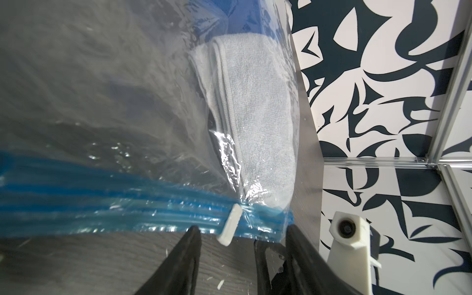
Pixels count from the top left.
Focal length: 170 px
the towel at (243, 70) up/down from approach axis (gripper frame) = 7.3 centimeters up
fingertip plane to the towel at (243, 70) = 12.1 centimeters
